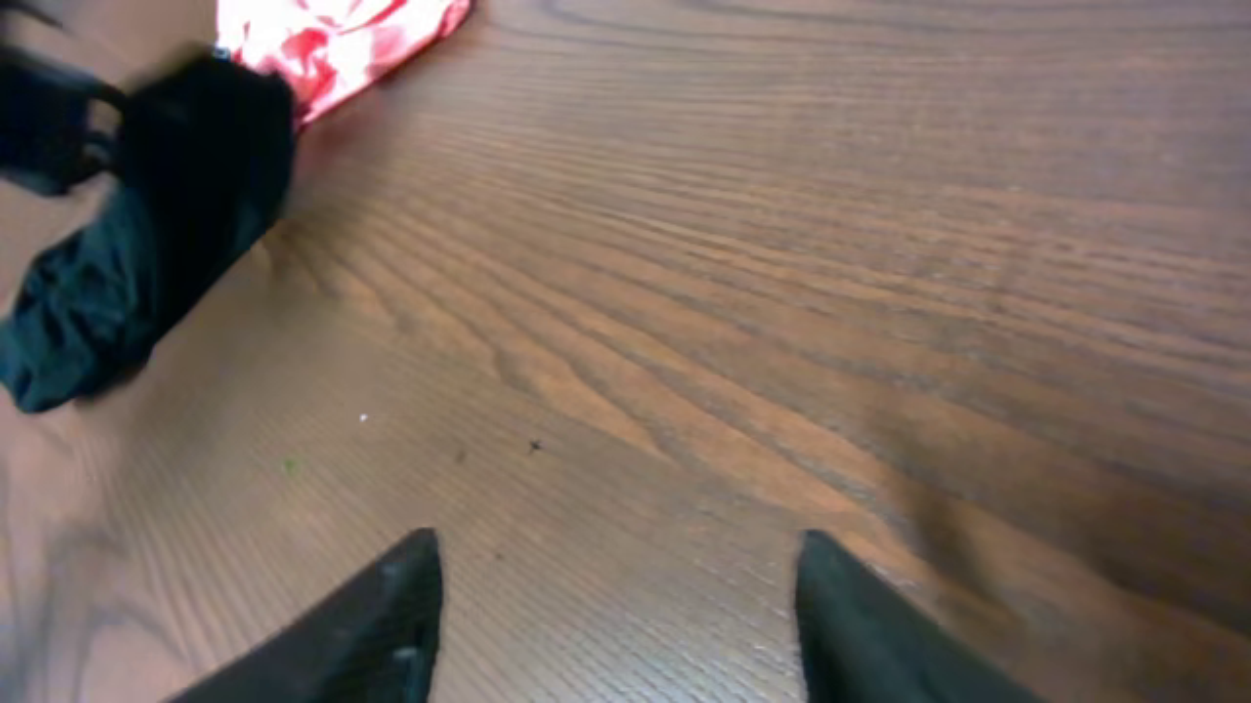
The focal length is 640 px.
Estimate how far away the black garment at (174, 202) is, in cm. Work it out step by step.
True span ≈ 27.6 cm
Edge pixels: (60, 402), (250, 72)
Span in pixels = √((250 - 60)² + (402 - 72)²) = 381 px
Depth = focal length · true span / span in pixels = 640 · 27.6 / 381 = 46.4 cm
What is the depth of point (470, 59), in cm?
43.2
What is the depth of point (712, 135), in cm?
28.5
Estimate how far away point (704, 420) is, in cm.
22.1
